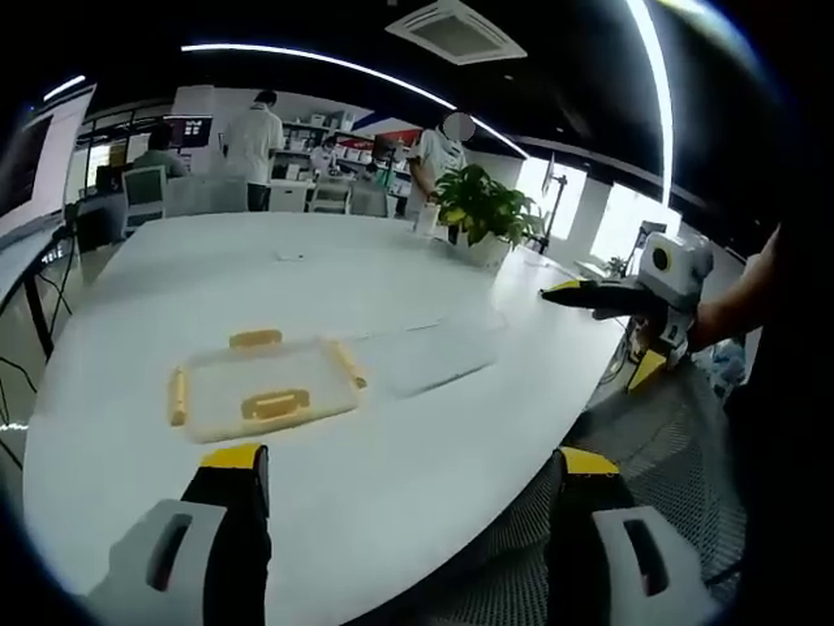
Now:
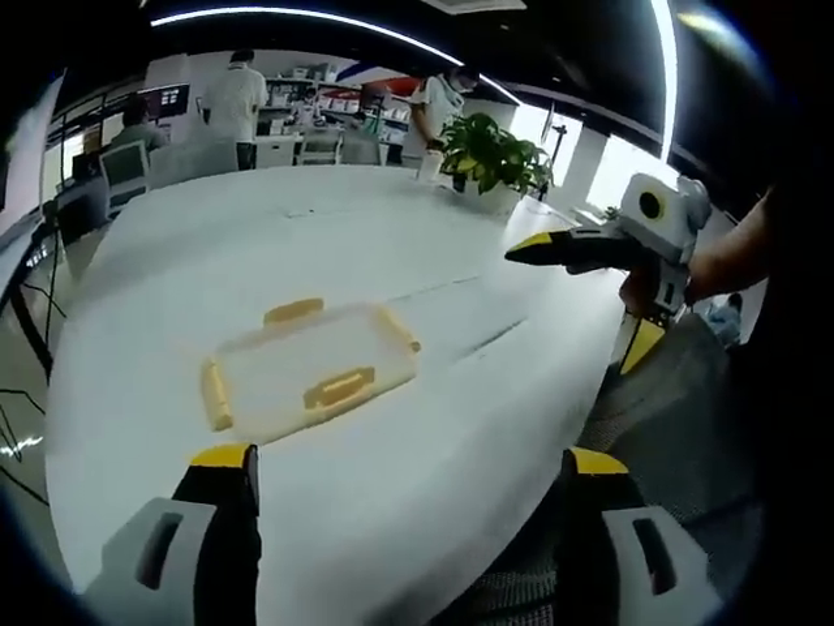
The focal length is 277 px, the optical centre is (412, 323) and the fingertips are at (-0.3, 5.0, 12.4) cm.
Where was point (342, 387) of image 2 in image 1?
[275, 404]
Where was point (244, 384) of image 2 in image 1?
[203, 391]
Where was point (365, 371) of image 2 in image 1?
[298, 393]
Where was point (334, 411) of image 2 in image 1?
[270, 425]
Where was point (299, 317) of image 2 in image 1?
[261, 345]
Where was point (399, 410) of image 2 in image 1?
[331, 434]
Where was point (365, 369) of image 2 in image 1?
[299, 391]
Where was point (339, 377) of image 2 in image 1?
[273, 394]
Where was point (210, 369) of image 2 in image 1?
[177, 375]
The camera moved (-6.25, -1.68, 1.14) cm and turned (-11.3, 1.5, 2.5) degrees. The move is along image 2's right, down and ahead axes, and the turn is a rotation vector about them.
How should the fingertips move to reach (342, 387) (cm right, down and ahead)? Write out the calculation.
In image 1: (275, 404)
Lens distortion: too large to triangulate
Depth by eye ≈ 19.3 cm
Right of the camera ≈ -5.1 cm
Down from the camera ≈ 4.7 cm
Offset = (right, down, depth) − fingertips = (-5.1, 4.7, 19.3) − (-0.3, 5.0, 12.4) = (-4.8, -0.3, 6.9) cm
Between the fingers? no
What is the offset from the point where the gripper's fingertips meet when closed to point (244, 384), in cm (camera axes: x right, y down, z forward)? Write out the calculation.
In image 1: (203, 391)
Lens distortion: too large to triangulate
Depth by eye ≈ 20.1 cm
Right of the camera ≈ -14.3 cm
Down from the camera ≈ 5.2 cm
Offset = (right, down, depth) − fingertips = (-14.3, 5.2, 20.1) − (-0.3, 5.0, 12.4) = (-14.0, 0.2, 7.7) cm
Between the fingers? no
